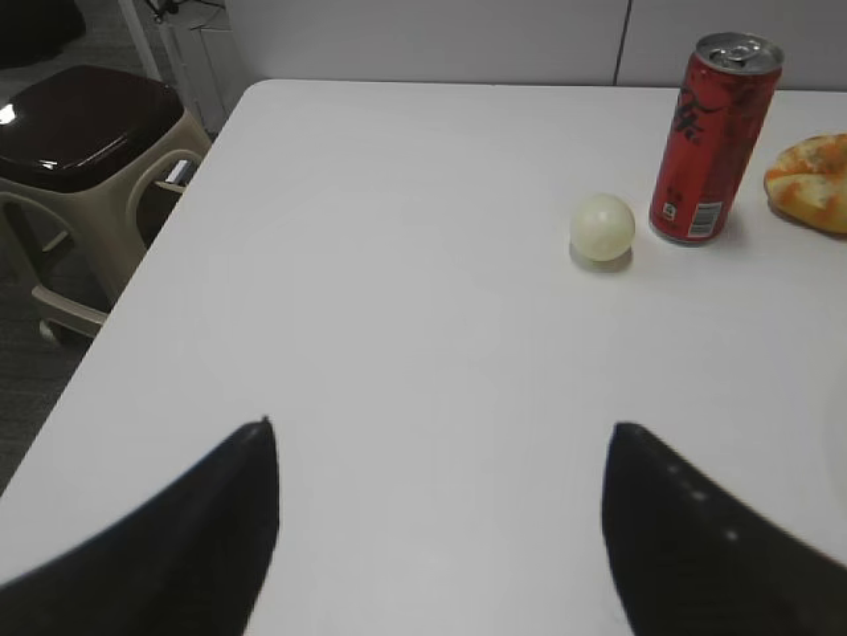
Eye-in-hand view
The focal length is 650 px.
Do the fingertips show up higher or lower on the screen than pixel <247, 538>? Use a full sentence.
The fingertips are higher in the image.
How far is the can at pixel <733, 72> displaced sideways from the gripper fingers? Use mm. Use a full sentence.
The lateral move that lines the hand up with the can at pixel <733, 72> is 183 millimeters right.
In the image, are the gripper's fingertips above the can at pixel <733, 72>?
No.
